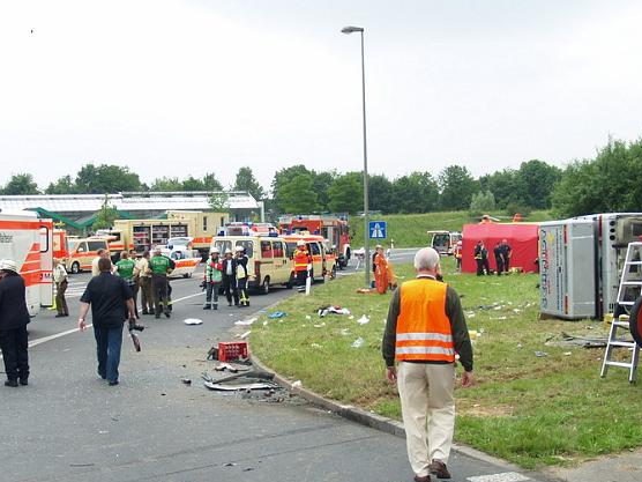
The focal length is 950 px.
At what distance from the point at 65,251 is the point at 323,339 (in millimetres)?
17430

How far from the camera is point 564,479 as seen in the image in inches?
294

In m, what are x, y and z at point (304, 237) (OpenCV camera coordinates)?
(-0.69, -0.14, 38.85)

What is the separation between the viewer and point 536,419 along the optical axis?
9.36 m

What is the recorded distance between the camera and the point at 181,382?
13.3 metres

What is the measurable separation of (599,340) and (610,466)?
734 cm

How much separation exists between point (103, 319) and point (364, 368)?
368cm

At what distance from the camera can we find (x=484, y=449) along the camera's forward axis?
27.6 ft

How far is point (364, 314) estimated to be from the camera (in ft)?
72.1

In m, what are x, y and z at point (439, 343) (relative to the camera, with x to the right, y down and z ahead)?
(0.92, 0.81, 7.48)

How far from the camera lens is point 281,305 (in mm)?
26377

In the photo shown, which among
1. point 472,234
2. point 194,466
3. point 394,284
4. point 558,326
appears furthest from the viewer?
point 472,234

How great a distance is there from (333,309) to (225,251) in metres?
7.87

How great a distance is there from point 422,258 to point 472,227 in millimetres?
33794

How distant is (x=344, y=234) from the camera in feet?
197

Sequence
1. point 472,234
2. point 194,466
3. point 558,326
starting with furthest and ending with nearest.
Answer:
point 472,234 → point 558,326 → point 194,466

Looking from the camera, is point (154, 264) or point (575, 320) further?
point (154, 264)

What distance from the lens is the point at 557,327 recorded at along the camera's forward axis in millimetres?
18025

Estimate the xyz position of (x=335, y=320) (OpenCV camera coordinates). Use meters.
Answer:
(0.31, 1.76, 20.96)

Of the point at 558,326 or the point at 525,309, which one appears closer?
the point at 558,326

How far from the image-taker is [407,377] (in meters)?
7.53

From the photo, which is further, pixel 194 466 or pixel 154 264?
pixel 154 264

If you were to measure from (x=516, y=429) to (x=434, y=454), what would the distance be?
68.3 inches
